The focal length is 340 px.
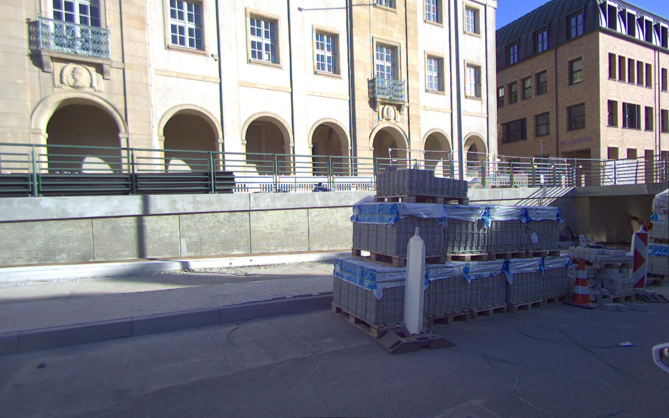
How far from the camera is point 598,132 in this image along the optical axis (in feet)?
92.7

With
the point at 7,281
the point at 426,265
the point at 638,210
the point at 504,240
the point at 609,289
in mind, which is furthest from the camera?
the point at 638,210

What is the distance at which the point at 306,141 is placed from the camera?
55.5 ft

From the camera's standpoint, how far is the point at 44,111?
479 inches

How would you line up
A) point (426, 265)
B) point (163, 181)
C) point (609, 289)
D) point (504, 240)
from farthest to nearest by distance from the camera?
point (163, 181), point (609, 289), point (504, 240), point (426, 265)

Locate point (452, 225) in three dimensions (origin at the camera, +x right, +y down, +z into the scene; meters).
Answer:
(1.65, 0.19, 4.90)

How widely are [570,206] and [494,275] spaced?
58.4ft

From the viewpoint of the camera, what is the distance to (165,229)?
947 cm

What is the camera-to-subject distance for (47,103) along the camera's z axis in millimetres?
11998

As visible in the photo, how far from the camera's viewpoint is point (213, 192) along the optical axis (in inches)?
393

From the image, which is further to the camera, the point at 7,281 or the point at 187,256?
the point at 187,256

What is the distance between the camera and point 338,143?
69.0ft

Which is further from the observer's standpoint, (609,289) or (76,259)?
(76,259)

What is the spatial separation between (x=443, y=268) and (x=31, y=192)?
30.3ft

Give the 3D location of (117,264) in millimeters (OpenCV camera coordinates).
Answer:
(-5307, 1241, 8287)

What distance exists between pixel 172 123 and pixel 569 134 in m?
31.5

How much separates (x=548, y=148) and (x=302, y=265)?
101 feet

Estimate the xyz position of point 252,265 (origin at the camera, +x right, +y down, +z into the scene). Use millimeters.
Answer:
(-2382, 1476, 9709)

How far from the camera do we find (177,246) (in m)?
9.63

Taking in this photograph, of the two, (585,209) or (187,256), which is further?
(585,209)

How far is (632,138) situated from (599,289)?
1336 inches

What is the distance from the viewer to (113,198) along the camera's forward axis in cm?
873

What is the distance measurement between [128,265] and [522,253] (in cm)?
862
